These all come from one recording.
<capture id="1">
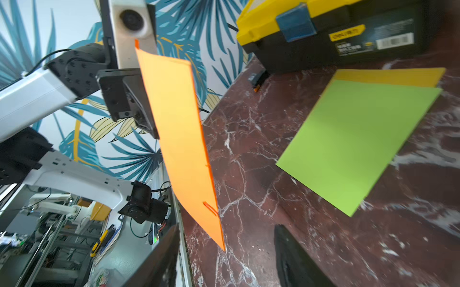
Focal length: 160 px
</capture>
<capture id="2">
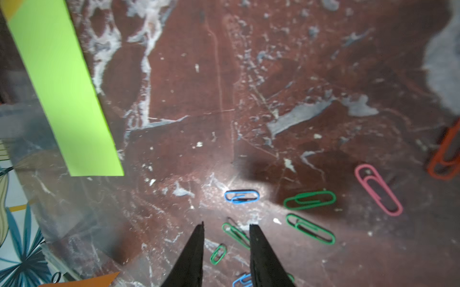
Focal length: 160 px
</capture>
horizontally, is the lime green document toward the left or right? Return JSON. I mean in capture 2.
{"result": "left"}

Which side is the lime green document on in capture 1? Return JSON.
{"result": "right"}

